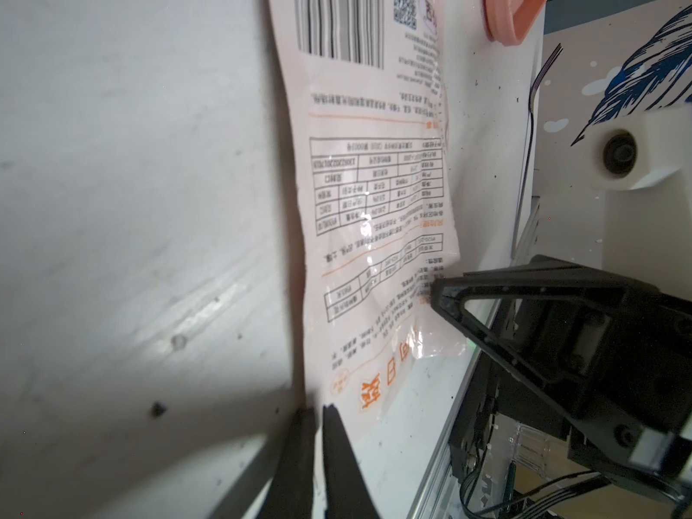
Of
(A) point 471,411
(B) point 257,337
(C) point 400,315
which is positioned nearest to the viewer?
(B) point 257,337

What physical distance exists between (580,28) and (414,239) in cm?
45.1

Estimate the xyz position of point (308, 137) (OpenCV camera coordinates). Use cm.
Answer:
(-1.0, -3.0, 7.5)

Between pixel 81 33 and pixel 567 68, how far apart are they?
1.795ft

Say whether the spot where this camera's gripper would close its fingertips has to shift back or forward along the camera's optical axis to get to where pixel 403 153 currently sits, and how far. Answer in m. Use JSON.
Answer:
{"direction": "forward", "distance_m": 0.019}

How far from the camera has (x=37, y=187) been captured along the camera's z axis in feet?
0.12

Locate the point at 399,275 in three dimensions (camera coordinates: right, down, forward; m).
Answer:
(0.023, 0.006, 0.131)

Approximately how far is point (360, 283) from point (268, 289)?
0.130ft

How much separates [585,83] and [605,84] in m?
0.02

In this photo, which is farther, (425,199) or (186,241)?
(425,199)

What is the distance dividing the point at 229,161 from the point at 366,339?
0.263ft

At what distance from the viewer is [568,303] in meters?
0.15

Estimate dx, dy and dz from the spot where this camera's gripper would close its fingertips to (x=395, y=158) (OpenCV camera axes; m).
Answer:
(0.028, -0.084, 0.015)

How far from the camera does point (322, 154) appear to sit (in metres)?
0.08

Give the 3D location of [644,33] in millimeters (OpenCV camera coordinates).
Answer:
(343, -246, 370)

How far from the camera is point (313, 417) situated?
0.09m

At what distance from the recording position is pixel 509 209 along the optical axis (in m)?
0.32

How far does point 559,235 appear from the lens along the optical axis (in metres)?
0.54

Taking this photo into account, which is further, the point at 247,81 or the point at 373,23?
the point at 373,23

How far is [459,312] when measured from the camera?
0.527 ft

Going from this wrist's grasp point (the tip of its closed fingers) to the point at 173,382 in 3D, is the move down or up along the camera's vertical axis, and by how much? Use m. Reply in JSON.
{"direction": "up", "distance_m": 0.024}

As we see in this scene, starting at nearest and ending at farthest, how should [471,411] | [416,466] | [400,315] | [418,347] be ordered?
[400,315]
[418,347]
[416,466]
[471,411]

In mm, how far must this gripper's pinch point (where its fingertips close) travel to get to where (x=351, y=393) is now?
20

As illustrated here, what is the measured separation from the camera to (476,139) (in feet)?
0.66

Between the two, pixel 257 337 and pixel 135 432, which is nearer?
pixel 135 432

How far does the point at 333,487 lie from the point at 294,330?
0.04 meters

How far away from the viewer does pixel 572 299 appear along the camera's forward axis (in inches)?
5.78
